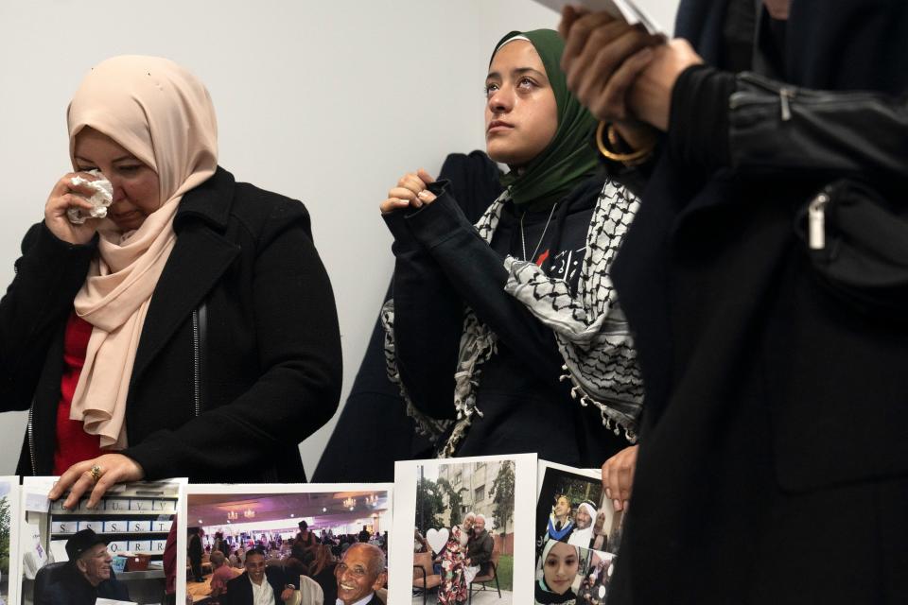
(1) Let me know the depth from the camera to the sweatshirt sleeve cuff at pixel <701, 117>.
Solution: 1.83 m
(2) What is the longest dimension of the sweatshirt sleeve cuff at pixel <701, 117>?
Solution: 0.11 m
